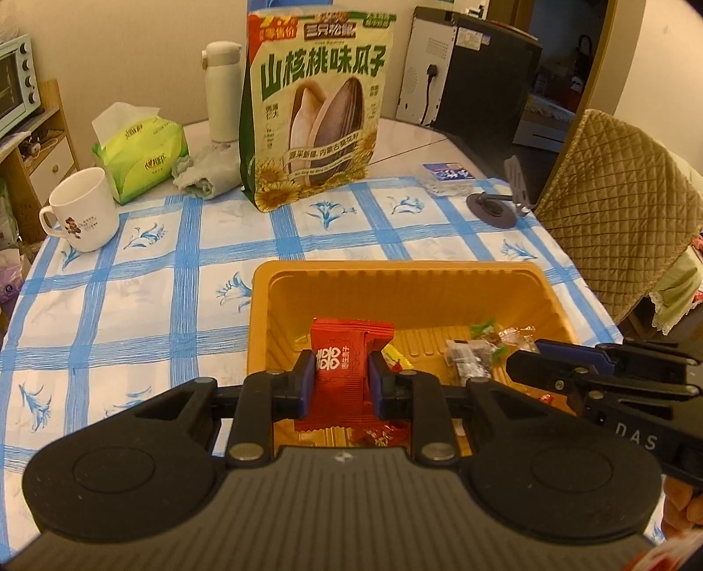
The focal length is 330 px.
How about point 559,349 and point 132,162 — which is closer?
point 559,349

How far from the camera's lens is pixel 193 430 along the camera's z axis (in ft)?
0.22

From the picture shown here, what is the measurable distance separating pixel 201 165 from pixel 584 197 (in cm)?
86.8

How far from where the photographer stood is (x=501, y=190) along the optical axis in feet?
1.69

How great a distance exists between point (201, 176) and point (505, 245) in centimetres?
42.5

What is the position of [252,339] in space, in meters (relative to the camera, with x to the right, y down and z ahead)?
(-0.060, 0.041, 0.210)

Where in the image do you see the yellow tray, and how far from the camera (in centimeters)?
[484, 281], 28.7 centimeters

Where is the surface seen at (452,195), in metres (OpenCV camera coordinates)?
(0.172, -0.128, 0.482)

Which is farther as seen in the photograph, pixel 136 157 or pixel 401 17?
pixel 401 17

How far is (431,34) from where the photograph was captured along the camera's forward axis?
722 mm

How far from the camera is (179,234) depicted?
1.186 feet

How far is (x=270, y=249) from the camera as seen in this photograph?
36.2cm

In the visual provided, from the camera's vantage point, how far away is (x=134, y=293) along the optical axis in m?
0.30

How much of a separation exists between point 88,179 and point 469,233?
517 millimetres

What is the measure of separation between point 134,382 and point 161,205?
0.26 m

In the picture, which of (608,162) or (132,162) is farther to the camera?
(608,162)

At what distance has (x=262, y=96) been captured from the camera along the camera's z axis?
0.935 feet

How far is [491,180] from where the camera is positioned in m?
0.54

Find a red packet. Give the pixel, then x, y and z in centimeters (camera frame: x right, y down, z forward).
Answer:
(342,365), at (0.0, 3.7, 13.5)
